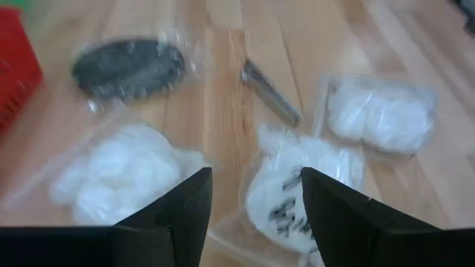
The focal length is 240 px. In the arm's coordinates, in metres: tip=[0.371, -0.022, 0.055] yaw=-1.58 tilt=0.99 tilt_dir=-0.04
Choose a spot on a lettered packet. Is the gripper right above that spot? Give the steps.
Lettered packet: pixel (289, 196)
Going straight down, the gripper lands at: (253, 208)
Gap right in the image ≈ 0.021 m
Gap up in the image ≈ 0.004 m
Image right, in the arm's axes = (cos(yaw), sin(yaw)) = (cos(-1.58), sin(-1.58)) = (-0.009, -1.000)
Image up, in the arm's axes = (-sin(yaw), cos(yaw)) = (1.000, -0.009)
Move = gap right * image right + gap up * image up = 0.021 * (-0.009, -1.000) + 0.004 * (1.000, -0.009) = (0.004, -0.021) m
New position = tip + move = (0.371, -0.022) + (0.004, -0.021) = (0.375, -0.043) m
Distance to move = sqrt(0.004^2 + (-0.021)^2) = 0.021 m
Lined up (within 0.02 m)? 0.021 >= 0.02, so no
